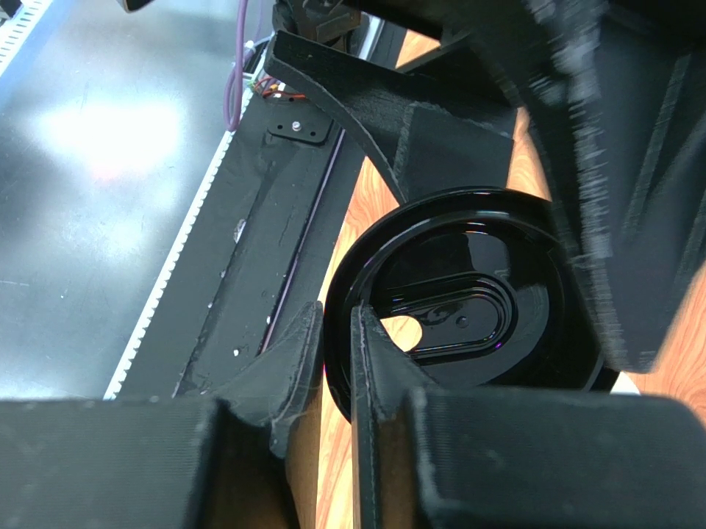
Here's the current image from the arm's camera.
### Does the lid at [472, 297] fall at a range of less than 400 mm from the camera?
Yep

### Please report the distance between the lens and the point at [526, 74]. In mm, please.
93

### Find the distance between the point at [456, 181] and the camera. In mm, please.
179

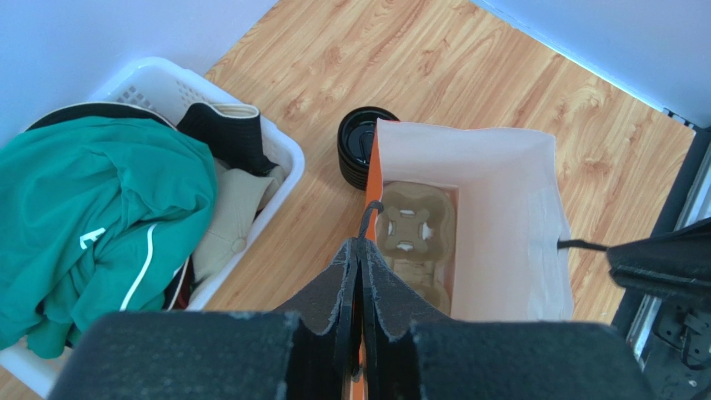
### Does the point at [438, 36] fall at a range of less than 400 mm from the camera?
Nope

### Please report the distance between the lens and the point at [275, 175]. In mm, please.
452

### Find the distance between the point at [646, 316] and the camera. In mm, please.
499

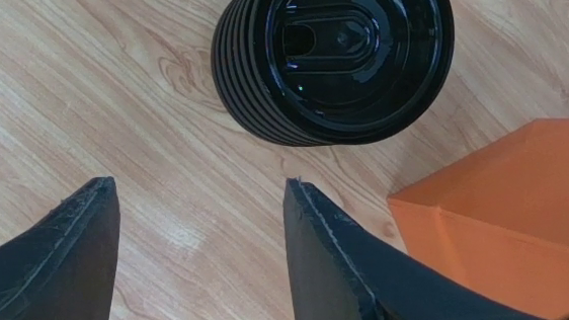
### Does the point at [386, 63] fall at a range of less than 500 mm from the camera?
Yep

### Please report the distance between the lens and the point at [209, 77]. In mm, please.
348

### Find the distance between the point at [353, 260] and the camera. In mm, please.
98

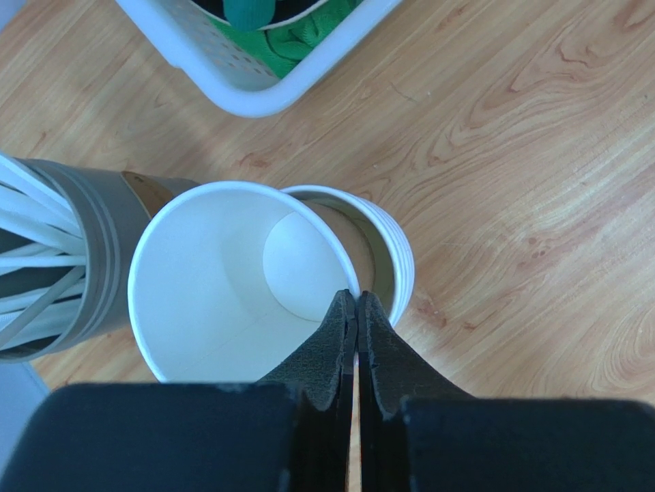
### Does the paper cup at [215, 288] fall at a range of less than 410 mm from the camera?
Yep

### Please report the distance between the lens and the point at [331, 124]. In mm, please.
343

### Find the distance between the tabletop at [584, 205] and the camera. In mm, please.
302

